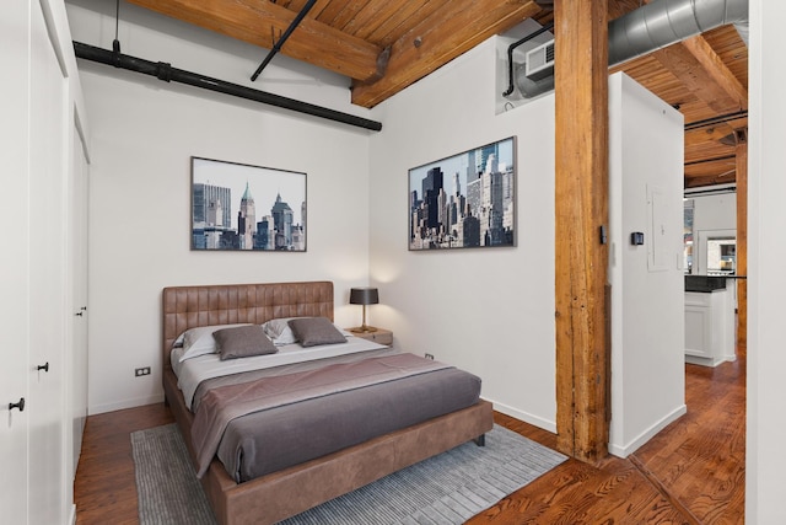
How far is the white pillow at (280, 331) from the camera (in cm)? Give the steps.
Edges: (261, 325), (295, 342)
Actual size ~ 36.9 cm
Size in the image = sqrt((295 - 261)**2 + (342 - 325)**2) = 38 px
Focal length ~ 390 px
Depth = focal length * actual size / size in the image = 390 * 36.9 / 38 = 378.7 cm
